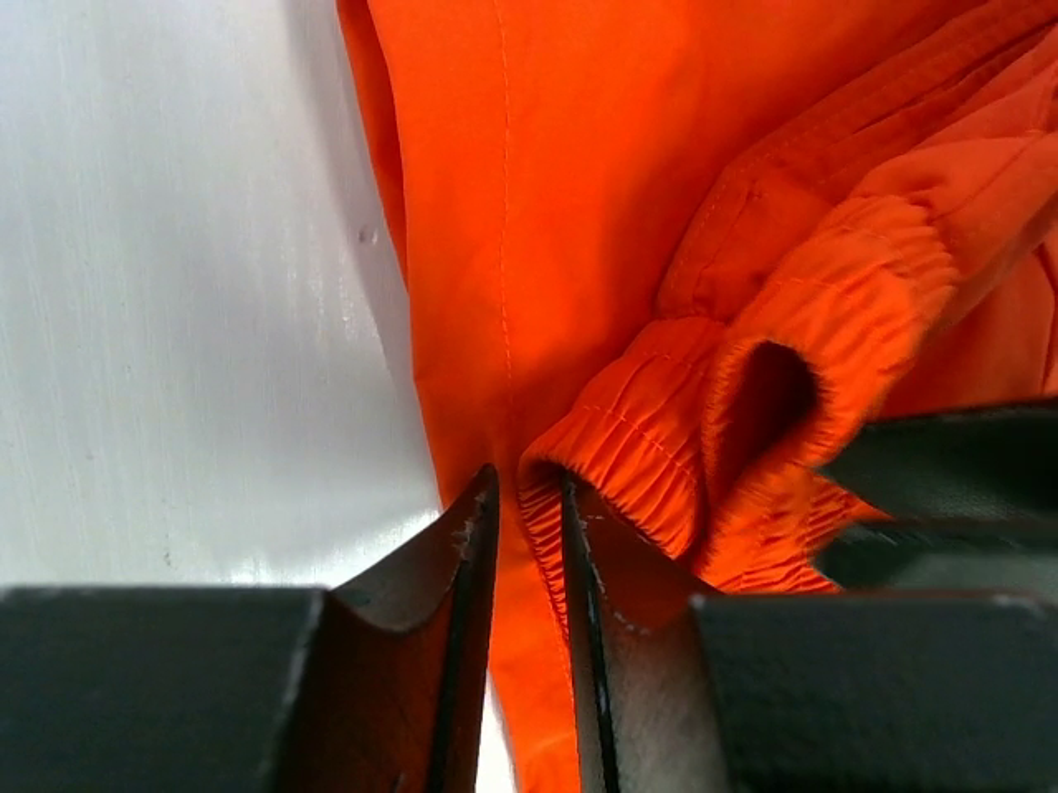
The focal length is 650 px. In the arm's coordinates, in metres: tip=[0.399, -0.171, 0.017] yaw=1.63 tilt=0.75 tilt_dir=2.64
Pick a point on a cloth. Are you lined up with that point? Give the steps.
Cloth: at (706, 235)
Where the gripper would land if lowered vertically: (526, 474)
Offset right in the picture ≈ 0.039 m
Offset up in the picture ≈ 0.054 m
Picture right, in the arm's axes = (cos(yaw), sin(yaw)) = (cos(1.63), sin(1.63)) = (-0.059, 0.998)
Picture up, in the arm's axes = (-sin(yaw), cos(yaw)) = (-0.998, -0.059)
Move = offset right × picture right + offset up × picture up = 0.039 × (-0.059, 0.998) + 0.054 × (-0.998, -0.059) = (-0.056, 0.036) m
New position = tip + move = (0.399, -0.171) + (-0.056, 0.036) = (0.343, -0.135) m
Length of the move = √((-0.056)² + 0.036²) = 0.067 m
Lined up (within 0.02 m)? 0.067 ≥ 0.02, so no
